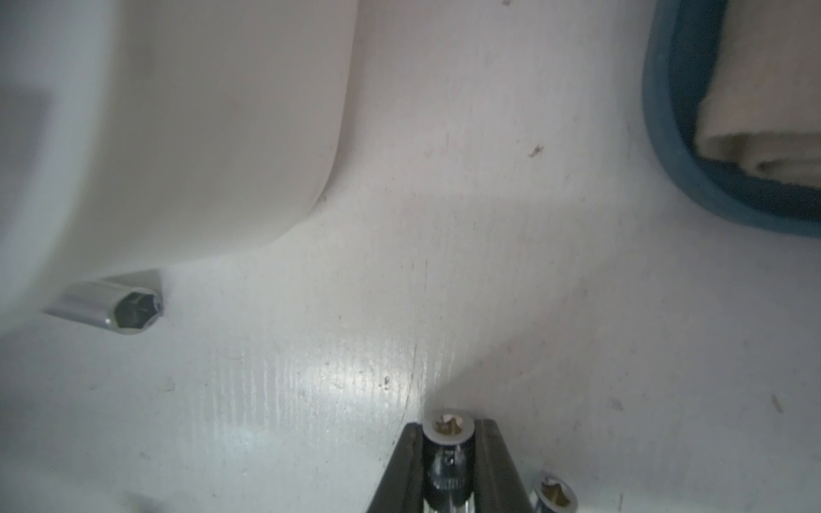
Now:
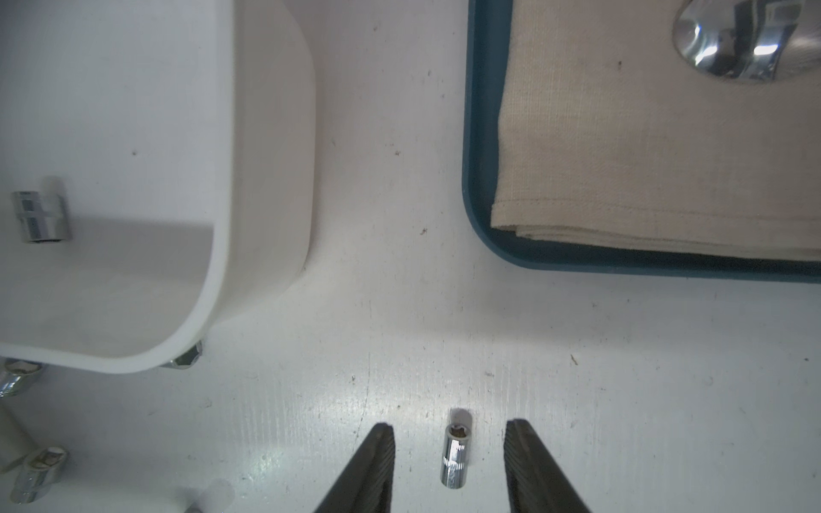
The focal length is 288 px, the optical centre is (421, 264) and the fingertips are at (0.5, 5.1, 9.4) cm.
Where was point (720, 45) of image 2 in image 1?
out of view
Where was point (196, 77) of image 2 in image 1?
out of view
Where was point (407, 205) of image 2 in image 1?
[516, 98]
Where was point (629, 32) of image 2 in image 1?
out of view
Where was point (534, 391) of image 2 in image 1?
[690, 445]
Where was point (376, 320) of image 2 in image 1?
[433, 296]
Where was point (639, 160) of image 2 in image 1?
out of view
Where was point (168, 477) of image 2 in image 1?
[114, 476]
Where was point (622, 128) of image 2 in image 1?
out of view
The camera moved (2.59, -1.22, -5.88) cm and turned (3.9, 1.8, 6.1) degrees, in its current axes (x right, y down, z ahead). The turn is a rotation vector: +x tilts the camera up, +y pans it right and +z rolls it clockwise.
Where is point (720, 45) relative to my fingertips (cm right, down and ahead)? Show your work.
Match in image 1: out of view, so can't triangulate
Depth ≈ 10.8 cm
Right of the camera ≈ 11.2 cm
Down from the camera ≈ -7.8 cm
Offset = (right, down, depth) − fingertips = (11.2, -7.8, 10.8) − (0.5, 5.1, 9.4) = (10.7, -12.9, 1.4) cm
Would the fingertips close on that exact spot? no
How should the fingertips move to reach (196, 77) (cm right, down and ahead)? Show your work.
Match in image 1: out of view, so can't triangulate
Depth ≈ 15.0 cm
Right of the camera ≈ -11.8 cm
Down from the camera ≈ -9.2 cm
Offset = (right, down, depth) − fingertips = (-11.8, -9.2, 15.0) − (0.5, 5.1, 9.4) = (-12.3, -14.3, 5.6) cm
Would the fingertips close on that exact spot? no
